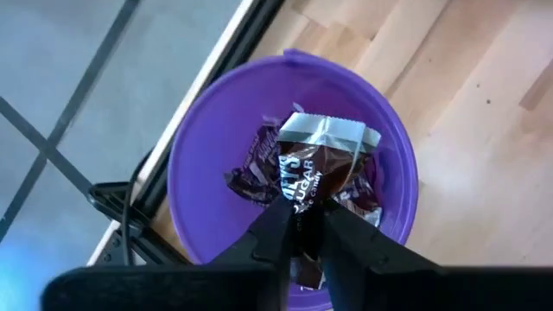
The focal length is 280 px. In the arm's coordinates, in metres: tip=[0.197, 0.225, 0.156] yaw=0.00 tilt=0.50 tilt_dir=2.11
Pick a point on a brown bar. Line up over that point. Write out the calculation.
Brown bar: at (315, 168)
Going straight down, the gripper lands at: (304, 206)
Offset right in the picture ≈ 0.007 m
Offset up in the picture ≈ 0.014 m
Picture right, in the arm's axes = (cos(yaw), sin(yaw)) = (cos(0.00), sin(0.00)) = (1.000, 0.000)
Picture up, in the arm's axes = (-sin(yaw), cos(yaw)) = (0.000, 1.000)
Move = offset right × picture right + offset up × picture up = 0.007 × (1.000, 0.000) + 0.014 × (0.000, 1.000) = (0.007, 0.014) m
Target = tip + move = (0.197, 0.225) + (0.007, 0.014) = (0.204, 0.239) m
Length of the move = √(0.007² + 0.014²) = 0.016 m
Already lined up (within 0.02 m)? 0.016 < 0.02, so yes
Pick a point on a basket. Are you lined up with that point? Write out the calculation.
Basket: at (200, 155)
Going straight down, the gripper lands at: (304, 206)
Offset right in the picture ≈ -0.085 m
Offset up in the picture ≈ 0.027 m
Picture right, in the arm's axes = (cos(yaw), sin(yaw)) = (cos(0.00), sin(0.00)) = (1.000, 0.000)
Picture up, in the arm's axes = (-sin(yaw), cos(yaw)) = (0.000, 1.000)
Move = offset right × picture right + offset up × picture up = -0.085 × (1.000, 0.000) + 0.027 × (0.000, 1.000) = (-0.085, 0.027) m
Target = tip + move = (0.197, 0.225) + (-0.085, 0.027) = (0.112, 0.252) m
Length of the move = √((-0.085)² + 0.027²) = 0.089 m
Lined up (within 0.02 m)? 0.089 ≥ 0.02, so no
